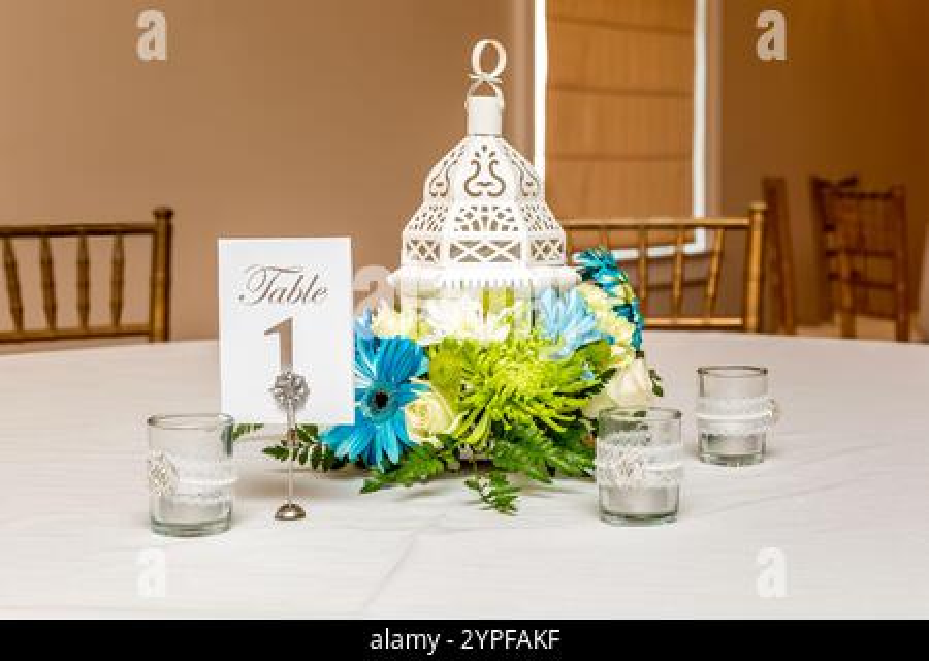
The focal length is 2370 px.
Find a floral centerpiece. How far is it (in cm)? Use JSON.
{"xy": [486, 335], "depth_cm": 190.0}
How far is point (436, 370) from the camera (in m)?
1.872
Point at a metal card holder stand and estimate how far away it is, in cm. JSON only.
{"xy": [292, 403], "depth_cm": 182.1}
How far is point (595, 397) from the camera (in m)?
1.931
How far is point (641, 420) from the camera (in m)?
1.762
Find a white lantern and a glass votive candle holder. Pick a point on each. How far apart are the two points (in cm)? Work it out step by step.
White lantern: at (482, 217), depth ≈ 205.1 cm
Glass votive candle holder: at (190, 474), depth ≈ 174.8 cm
Gap in the image plane ≈ 29.7 cm
Depth gap = 205.1 − 174.8 = 30.3 cm
Straight-line distance = √(gap in the image plane² + depth gap²) = √(29.7² + 30.3²) = 42.4 cm
